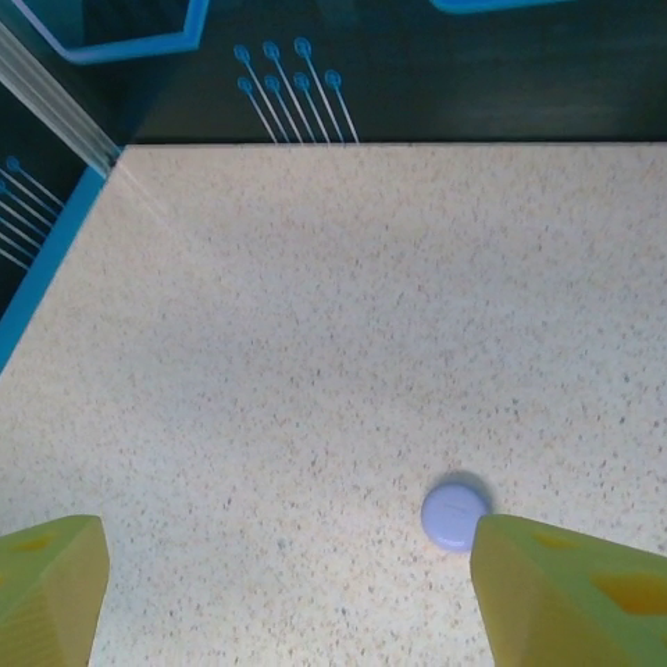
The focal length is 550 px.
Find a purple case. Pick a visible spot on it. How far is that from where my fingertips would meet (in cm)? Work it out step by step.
Where the fingertips would meet: at (287, 541), depth ≈ 9.3 cm
Purple case: at (452, 514), depth ≈ 38.7 cm
Ahead = object depth - fingertip depth = 38.7 - 9.3 = 29.4 cm
Right of the fingertips ≈ 12.2 cm
Down from the fingertips ≈ 9.1 cm
Total distance = sqrt(ahead^2 + right^2 + down^2) = sqrt(29.4^2 + 12.2^2 + 9.1^2) = 33.1 cm
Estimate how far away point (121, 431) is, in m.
0.575
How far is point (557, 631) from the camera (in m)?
0.066
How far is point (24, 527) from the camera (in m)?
0.575
